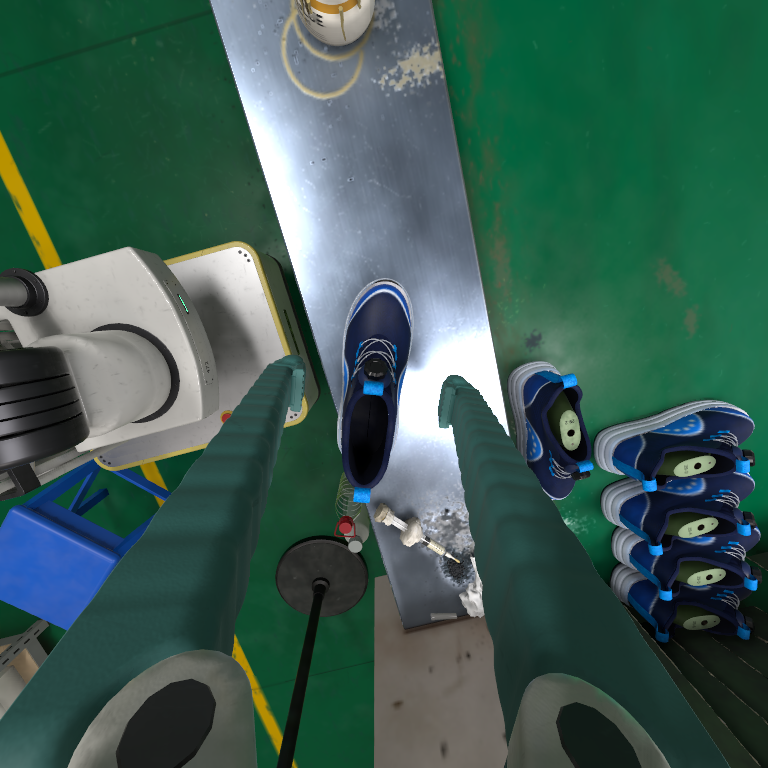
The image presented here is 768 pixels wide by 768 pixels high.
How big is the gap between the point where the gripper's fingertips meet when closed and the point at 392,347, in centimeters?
5.6

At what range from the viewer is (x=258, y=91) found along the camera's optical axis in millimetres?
334

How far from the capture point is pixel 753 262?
0.42 metres

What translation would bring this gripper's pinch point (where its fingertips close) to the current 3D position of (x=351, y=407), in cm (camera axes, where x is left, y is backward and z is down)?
(2.2, -0.7, 1.8)

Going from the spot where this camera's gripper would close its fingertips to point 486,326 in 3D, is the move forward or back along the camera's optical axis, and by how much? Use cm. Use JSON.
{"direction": "forward", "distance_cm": 9.3}

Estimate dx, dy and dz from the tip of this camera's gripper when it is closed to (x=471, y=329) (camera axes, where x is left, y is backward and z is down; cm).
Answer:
(-12.1, -9.3, -7.5)

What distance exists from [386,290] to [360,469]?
7.89 inches

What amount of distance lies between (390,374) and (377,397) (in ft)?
0.26

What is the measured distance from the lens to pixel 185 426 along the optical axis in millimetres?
902

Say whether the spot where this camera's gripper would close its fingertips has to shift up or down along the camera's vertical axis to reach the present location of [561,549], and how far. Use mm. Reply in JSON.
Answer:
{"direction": "down", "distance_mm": 38}

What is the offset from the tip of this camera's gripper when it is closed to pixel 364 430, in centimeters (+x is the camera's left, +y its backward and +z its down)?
(1.4, -8.1, 5.2)

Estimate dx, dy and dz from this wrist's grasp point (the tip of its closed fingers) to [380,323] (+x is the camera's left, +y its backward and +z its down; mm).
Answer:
(-7, -26, -69)

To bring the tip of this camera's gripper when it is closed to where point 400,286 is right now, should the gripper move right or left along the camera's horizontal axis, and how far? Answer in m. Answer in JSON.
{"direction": "right", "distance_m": 0.029}

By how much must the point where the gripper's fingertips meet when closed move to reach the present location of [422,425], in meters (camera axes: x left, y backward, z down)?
(-0.063, -0.120, 0.050)

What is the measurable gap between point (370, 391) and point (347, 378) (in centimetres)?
6.5

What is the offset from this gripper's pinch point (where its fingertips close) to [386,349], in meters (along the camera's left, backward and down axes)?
(-0.013, -0.021, -0.041)

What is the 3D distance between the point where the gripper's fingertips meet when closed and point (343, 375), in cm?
9.3

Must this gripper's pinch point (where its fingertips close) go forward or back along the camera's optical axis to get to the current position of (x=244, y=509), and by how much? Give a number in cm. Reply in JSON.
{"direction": "back", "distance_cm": 21.8}

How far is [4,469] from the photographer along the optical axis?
388 mm

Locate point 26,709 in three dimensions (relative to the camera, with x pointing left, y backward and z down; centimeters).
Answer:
(4.5, -3.9, 4.1)
